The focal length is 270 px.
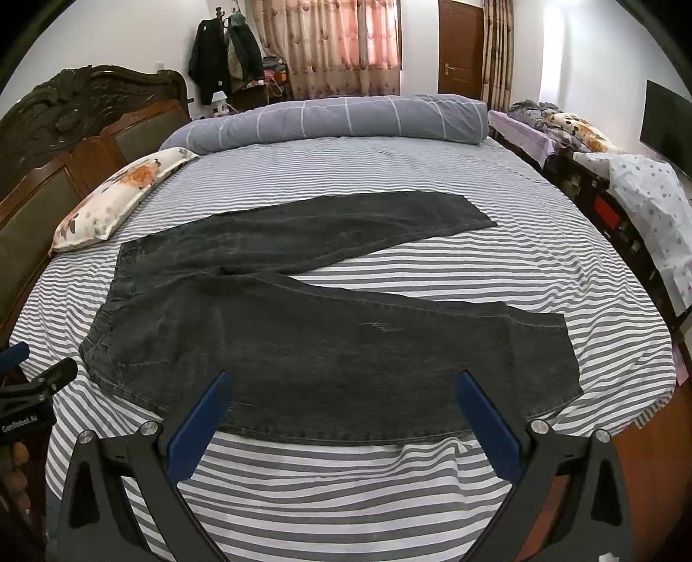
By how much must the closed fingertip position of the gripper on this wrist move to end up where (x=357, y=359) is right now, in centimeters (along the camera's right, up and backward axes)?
(1.5, -4.2, -17.7)

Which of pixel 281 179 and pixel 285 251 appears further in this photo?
pixel 281 179

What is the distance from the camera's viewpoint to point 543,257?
0.42 meters

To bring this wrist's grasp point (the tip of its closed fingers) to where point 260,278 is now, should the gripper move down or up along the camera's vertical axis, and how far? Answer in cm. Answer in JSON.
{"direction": "up", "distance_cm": 5.9}

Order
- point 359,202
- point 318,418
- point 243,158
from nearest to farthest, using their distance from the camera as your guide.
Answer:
point 318,418 < point 359,202 < point 243,158

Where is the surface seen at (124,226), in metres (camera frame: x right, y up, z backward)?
(-0.664, 0.204, -0.582)

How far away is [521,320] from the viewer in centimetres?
31.6

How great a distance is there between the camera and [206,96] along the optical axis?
1.57 meters

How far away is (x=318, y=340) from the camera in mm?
325

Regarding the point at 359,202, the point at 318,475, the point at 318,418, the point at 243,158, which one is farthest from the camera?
the point at 243,158

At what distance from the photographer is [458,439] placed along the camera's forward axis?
238 millimetres

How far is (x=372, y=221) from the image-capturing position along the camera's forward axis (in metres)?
0.48

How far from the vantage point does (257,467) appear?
9.21 inches

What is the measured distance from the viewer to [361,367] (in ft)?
0.98

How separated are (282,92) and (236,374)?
3.21m

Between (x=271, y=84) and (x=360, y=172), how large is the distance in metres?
2.52

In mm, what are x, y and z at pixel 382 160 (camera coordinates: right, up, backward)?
(119, 408, -734)

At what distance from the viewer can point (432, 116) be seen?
2.877 feet

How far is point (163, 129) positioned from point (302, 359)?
171.4cm

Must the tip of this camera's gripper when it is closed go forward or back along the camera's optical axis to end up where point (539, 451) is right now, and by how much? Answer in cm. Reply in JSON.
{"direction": "back", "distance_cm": 7.8}

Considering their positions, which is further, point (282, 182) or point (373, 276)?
point (282, 182)

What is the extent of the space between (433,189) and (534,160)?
1951 millimetres

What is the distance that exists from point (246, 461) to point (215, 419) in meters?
0.21

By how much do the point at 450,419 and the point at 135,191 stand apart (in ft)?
3.28

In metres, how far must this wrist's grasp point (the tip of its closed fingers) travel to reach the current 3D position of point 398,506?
0.14

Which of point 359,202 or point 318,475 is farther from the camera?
point 359,202

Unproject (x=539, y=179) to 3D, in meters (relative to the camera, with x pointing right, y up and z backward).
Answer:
(0.749, 0.435, -0.738)
